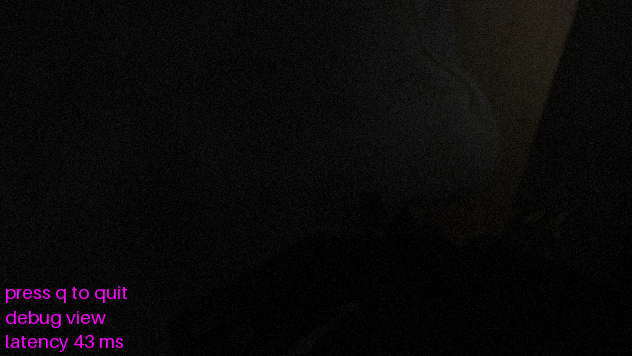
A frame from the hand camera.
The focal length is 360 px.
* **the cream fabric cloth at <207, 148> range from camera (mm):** 191
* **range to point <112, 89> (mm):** 178
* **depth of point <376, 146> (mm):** 184
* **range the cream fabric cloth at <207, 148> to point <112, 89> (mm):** 52
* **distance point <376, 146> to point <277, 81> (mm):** 61
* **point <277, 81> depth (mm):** 187
